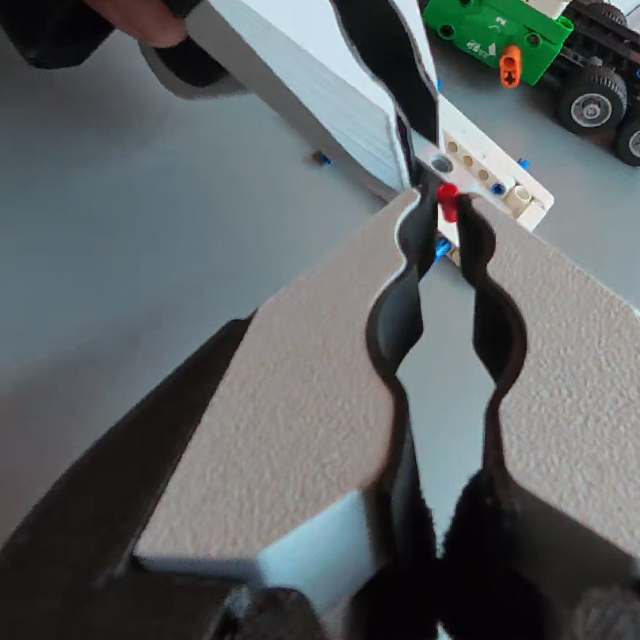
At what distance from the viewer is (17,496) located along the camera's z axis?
0.154 meters

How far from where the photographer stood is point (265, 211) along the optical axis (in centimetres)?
20.3

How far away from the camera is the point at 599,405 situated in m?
0.076

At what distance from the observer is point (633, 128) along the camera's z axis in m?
0.255

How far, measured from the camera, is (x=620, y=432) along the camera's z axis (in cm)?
7.3

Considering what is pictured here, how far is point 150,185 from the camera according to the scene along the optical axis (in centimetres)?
19.6
